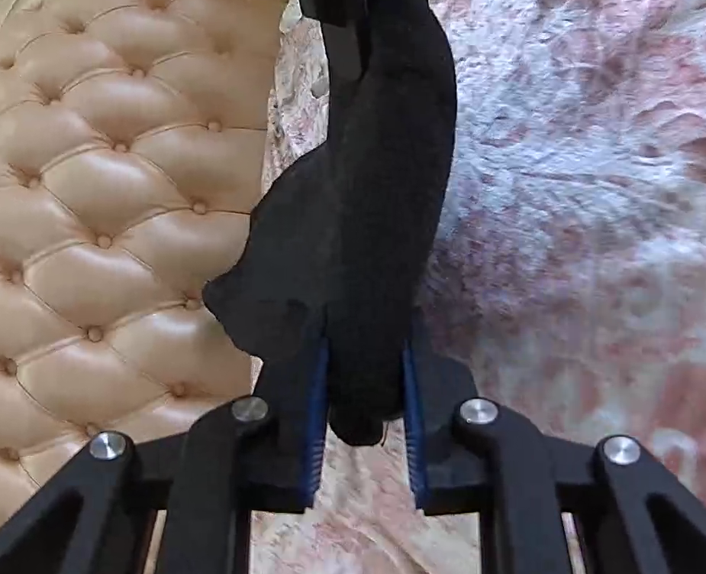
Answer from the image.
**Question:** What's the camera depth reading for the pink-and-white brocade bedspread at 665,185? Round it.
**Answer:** 5 inches.

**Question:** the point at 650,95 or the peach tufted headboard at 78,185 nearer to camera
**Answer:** The point at 650,95.

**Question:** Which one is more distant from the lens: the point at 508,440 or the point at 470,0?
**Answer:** The point at 470,0.

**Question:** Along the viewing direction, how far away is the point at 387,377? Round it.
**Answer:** 4 inches.

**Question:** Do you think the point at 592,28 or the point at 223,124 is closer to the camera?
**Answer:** The point at 592,28.

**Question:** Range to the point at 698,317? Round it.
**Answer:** 4 inches.

